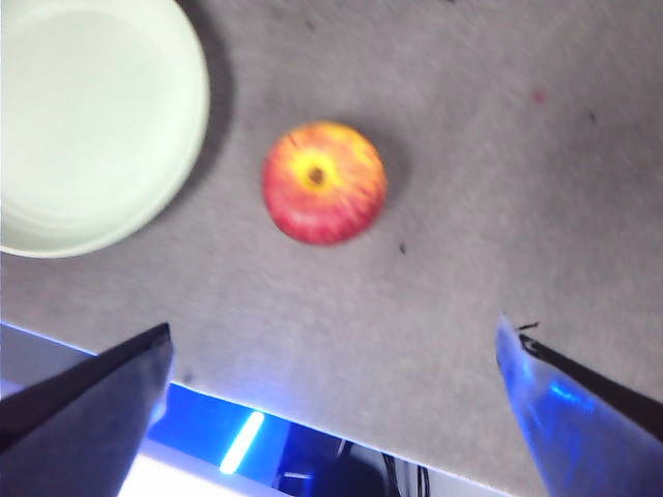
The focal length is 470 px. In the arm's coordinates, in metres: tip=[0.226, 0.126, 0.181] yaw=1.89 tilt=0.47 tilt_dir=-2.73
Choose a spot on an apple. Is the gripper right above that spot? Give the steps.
Apple: pixel (323, 173)
Where the gripper would land: (348, 312)
Gap right in the image ≈ -0.013 m
Gap up in the image ≈ 0.077 m
Image right, in the arm's axes = (cos(yaw), sin(yaw)) = (cos(1.89), sin(1.89)) = (-0.314, 0.949)
Image up, in the arm's axes = (-sin(yaw), cos(yaw)) = (-0.949, -0.314)
Move = gap right * image right + gap up * image up = -0.013 * (-0.314, 0.949) + 0.077 * (-0.949, -0.314) = (-0.069, -0.037) m
Goal = tip + move = (0.226, 0.126) + (-0.069, -0.037) = (0.157, 0.089) m
Length of the move = sqrt((-0.069)^2 + (-0.037)^2) = 0.078 m
Lined up (within 0.02 m)? 0.078 >= 0.02, so no
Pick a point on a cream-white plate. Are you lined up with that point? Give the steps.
Cream-white plate: pixel (107, 85)
Where the gripper would land: (348, 312)
Gap right in the image ≈ -0.164 m
Gap up in the image ≈ 0.150 m
Image right, in the arm's axes = (cos(yaw), sin(yaw)) = (cos(1.89), sin(1.89)) = (-0.314, 0.949)
Image up, in the arm's axes = (-sin(yaw), cos(yaw)) = (-0.949, -0.314)
Move = gap right * image right + gap up * image up = -0.164 * (-0.314, 0.949) + 0.150 * (-0.949, -0.314) = (-0.091, -0.203) m
Goal = tip + move = (0.226, 0.126) + (-0.091, -0.203) = (0.135, -0.077) m
Length of the move = sqrt((-0.091)^2 + (-0.203)^2) = 0.222 m
Lined up (within 0.02 m)? 0.222 >= 0.02, so no
